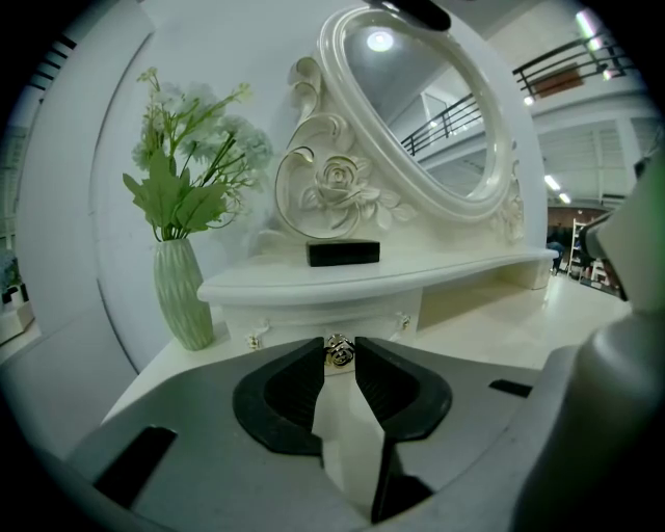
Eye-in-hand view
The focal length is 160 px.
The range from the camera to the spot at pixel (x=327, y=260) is 12.2 centimetres.
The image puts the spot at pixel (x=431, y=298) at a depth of 23.0 centimetres.
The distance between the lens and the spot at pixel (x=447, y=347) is 13.6 centimetres.
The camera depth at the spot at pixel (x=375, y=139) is 17.9 centimetres.
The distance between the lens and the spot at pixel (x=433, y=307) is 21.0 centimetres.
